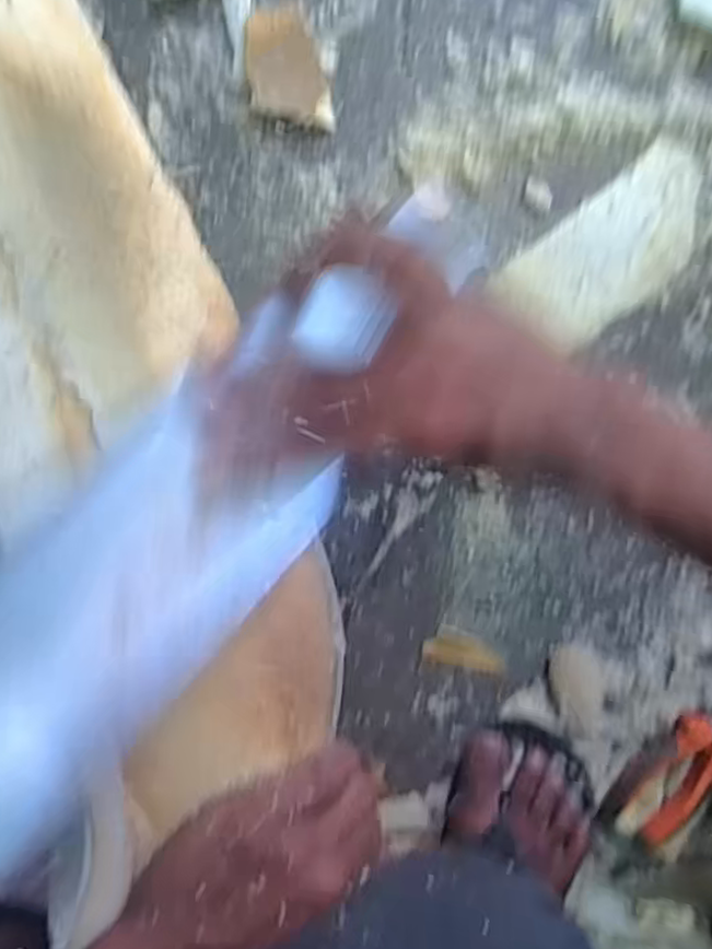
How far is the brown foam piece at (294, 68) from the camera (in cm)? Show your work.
Opposite edges: (286, 4), (308, 129)
Real span ≈ 8.9 cm
Span in pixels = √((308 − 286)² + (129 − 4)²) = 127 px
Focal length ≈ 740 px
Depth = focal length × real span ÷ span in pixels = 740 × 8.9 ÷ 127 = 51.9 cm
